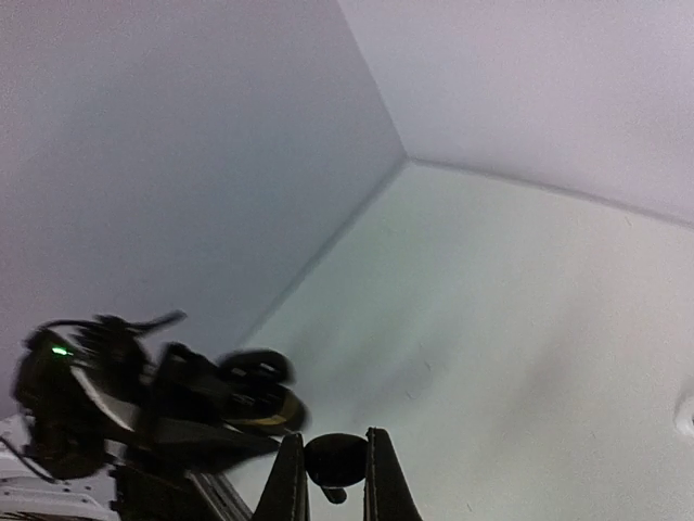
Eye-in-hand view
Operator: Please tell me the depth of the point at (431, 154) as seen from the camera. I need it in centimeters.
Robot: Roughly 76.4 centimeters
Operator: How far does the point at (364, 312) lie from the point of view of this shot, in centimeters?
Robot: Roughly 59.2 centimeters
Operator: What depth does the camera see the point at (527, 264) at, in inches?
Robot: Roughly 20.1 inches
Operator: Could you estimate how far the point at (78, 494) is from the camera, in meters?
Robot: Roughly 0.314 meters
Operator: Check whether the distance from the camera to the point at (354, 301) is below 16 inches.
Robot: No
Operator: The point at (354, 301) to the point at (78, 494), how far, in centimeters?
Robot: Roughly 50.5 centimeters
